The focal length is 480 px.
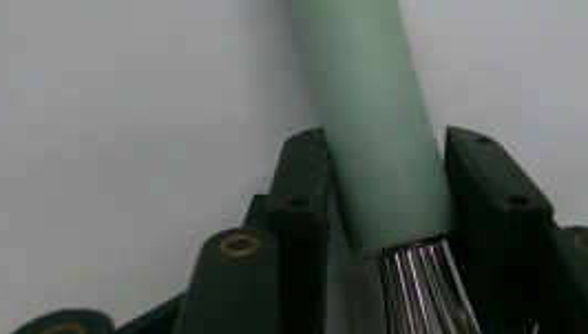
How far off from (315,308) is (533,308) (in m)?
0.03

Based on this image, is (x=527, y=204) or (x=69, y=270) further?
(x=69, y=270)

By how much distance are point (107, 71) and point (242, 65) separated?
30mm

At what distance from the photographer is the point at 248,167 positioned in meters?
0.11

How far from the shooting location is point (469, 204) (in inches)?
3.14

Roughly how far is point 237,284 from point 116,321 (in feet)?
0.17

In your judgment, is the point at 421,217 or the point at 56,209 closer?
the point at 421,217

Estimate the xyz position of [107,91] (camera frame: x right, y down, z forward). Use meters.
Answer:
(-0.042, -0.017, 0.111)

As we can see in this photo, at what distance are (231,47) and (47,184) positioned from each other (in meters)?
0.05

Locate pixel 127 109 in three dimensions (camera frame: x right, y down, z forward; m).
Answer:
(-0.037, -0.013, 0.111)

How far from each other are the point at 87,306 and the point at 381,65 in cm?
7.7

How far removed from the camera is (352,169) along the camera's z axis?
86 millimetres

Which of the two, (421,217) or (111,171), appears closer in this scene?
(421,217)

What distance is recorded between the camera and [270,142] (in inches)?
4.38

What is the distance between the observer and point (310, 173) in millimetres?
80

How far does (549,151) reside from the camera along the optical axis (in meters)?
0.11

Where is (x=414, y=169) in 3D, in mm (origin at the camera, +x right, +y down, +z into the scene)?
(21, 0, 84)

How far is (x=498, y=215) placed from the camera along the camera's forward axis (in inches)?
2.76

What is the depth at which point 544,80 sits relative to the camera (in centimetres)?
11.7

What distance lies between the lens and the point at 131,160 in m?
0.11
